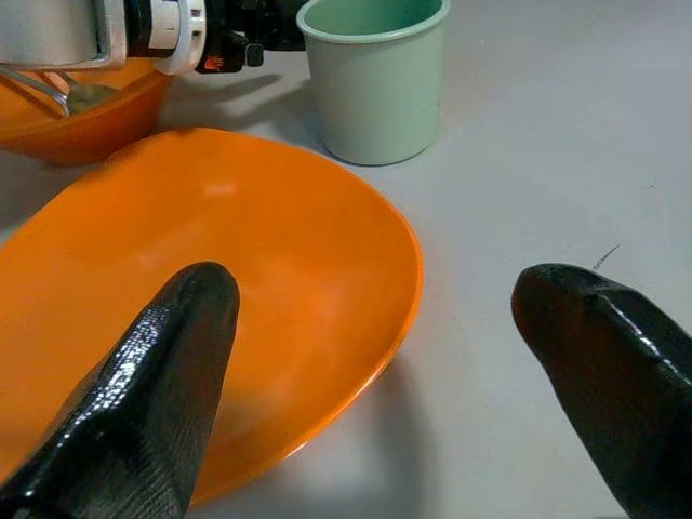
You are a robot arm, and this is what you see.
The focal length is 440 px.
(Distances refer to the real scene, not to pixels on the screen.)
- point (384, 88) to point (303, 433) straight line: 7.1 inches
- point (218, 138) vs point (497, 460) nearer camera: point (497, 460)
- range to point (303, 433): 6.1 inches
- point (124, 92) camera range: 10.8 inches
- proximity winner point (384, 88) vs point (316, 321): point (316, 321)
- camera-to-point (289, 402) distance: 7.0 inches
